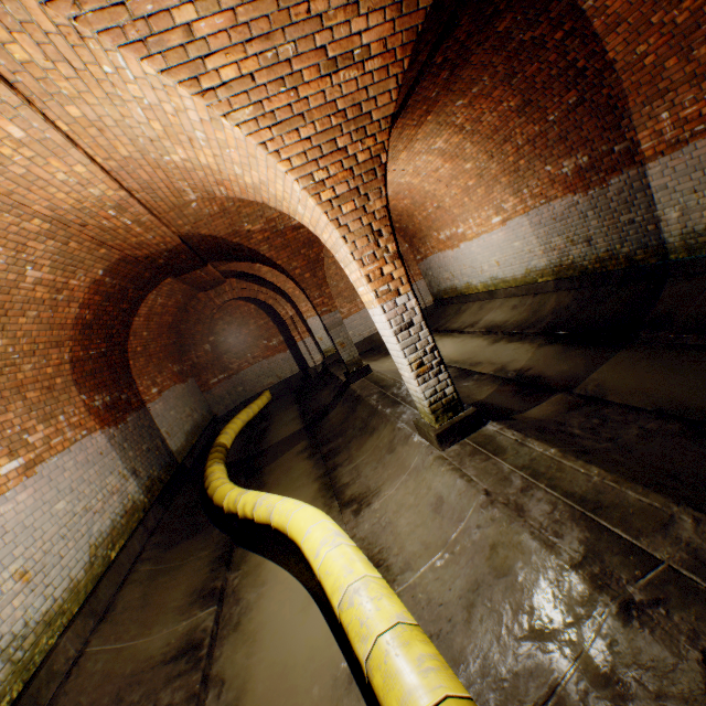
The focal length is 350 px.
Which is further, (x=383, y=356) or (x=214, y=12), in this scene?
(x=383, y=356)

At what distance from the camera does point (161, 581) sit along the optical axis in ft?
15.4

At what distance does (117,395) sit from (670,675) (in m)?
8.32

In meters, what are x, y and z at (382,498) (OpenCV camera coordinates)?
(0.36, 1.77, 4.30)

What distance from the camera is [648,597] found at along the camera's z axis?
1848 millimetres

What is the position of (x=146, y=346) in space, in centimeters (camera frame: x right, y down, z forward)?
(-542, -16, 924)

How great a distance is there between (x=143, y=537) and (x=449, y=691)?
562cm

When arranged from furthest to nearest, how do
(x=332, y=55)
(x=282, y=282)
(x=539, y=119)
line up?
(x=282, y=282), (x=539, y=119), (x=332, y=55)

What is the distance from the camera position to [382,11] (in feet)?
9.11

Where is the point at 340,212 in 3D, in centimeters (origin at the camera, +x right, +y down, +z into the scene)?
(-13, -142, 356)

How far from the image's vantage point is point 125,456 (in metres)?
6.43

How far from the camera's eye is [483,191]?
8633mm

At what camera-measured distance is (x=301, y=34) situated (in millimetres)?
2637

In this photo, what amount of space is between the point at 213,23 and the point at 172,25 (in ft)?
0.86

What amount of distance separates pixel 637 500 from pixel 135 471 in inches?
287

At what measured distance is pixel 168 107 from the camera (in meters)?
2.80

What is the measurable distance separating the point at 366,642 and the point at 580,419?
324 cm

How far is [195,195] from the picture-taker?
4.76m

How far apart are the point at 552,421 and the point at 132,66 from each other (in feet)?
16.3

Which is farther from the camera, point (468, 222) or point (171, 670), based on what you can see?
point (468, 222)

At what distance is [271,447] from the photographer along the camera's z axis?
28.6 ft

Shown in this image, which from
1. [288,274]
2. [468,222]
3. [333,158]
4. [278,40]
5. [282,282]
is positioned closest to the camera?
[278,40]

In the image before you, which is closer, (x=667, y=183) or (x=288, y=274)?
(x=667, y=183)
